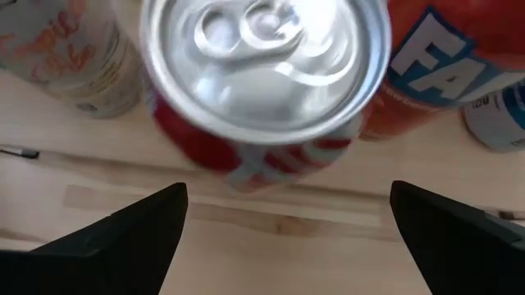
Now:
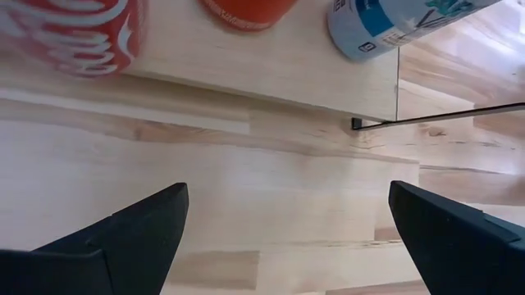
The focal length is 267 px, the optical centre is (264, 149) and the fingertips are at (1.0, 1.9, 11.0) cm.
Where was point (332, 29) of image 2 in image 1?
[472, 123]
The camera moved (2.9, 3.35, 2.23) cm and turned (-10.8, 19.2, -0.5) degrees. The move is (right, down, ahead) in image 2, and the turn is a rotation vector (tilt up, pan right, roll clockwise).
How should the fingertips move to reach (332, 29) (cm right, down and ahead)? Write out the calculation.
Match in image 1: (472, 123)
Lens distortion: small
With the camera's turn undone = (472, 123) rotated by (10.8, -19.2, 0.5) degrees = (359, 81)
Parallax in y = 81 − 29 = 52 px
Pixels from centre = 81 − 149 = -68 px
Depth = (focal length × move down − pixels from centre × move ahead) ÷ parallax = (267 × 3.35 − (-68) × 2.23) ÷ 52 = (894.45 − (-151.64)) ÷ 52 = 1046.09 ÷ 52 = 20.1 cm
Right of the camera = (x − centre x) × depth ÷ focal length = (332 − 264) × 20.1 ÷ 267 = 5.1 cm
Down from the camera = (y − centre y) × depth ÷ focal length = (29 − 149) × 20.1 ÷ 267 = -9.0 cm
Offset = (right, down, depth) − fingertips = (5.1, -9.0, 20.1) − (1.0, 1.9, 11.0) = (4.1, -10.9, 9.1) cm
Between the fingers? no
